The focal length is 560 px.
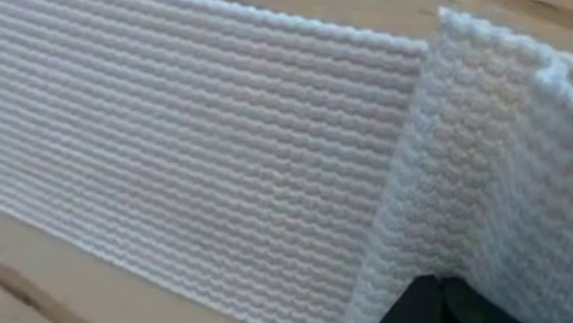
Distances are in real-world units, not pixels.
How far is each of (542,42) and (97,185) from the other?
11.9 centimetres

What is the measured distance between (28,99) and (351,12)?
9.8 centimetres

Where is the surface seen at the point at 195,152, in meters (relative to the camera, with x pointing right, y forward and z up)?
(-0.021, 0.140, 0.002)

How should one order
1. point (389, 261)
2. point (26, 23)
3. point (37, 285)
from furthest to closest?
1. point (37, 285)
2. point (26, 23)
3. point (389, 261)

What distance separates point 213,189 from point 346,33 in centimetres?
5.1

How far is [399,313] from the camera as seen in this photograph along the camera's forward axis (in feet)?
0.277

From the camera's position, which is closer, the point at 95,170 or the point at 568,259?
the point at 568,259

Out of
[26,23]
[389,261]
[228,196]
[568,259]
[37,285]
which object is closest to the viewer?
[568,259]

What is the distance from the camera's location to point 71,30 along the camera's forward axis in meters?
0.151

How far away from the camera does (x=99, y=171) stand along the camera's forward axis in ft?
0.520

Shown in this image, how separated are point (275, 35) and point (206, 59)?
0.064 ft

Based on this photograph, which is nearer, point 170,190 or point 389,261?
point 389,261

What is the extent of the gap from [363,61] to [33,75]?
0.095 m

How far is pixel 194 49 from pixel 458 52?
63mm

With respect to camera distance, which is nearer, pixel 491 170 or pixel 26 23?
pixel 491 170

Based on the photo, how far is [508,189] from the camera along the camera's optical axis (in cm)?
9.3

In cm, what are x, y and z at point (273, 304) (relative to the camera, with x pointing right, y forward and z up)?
(-0.3, 13.8, -3.5)

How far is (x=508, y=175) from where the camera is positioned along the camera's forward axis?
0.304 feet

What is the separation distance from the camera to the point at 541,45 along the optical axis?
0.091 m

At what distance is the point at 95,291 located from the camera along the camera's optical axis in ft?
0.568

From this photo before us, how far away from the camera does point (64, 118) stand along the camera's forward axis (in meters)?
0.160

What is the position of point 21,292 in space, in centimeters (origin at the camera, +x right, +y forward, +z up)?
(-8.3, 19.3, -4.2)

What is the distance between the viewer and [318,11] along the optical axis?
0.378 ft
